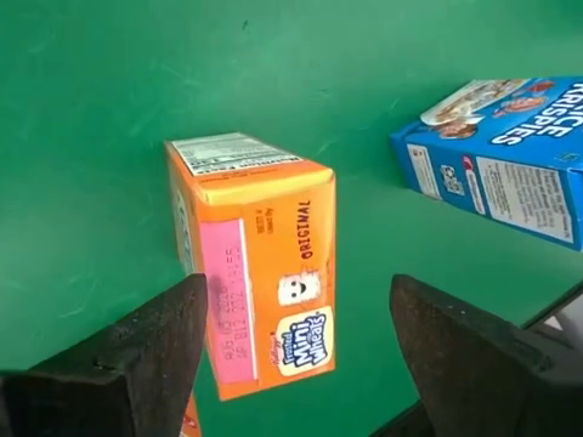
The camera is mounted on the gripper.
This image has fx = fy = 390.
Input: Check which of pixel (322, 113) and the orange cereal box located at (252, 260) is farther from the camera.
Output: pixel (322, 113)
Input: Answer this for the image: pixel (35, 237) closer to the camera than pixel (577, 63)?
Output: yep
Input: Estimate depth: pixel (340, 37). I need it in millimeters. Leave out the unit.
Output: 228
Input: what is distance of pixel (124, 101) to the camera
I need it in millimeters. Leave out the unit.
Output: 197
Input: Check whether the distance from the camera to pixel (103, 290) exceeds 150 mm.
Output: yep
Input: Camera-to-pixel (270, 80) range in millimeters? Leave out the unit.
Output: 221
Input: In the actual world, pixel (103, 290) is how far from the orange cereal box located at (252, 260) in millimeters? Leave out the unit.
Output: 150
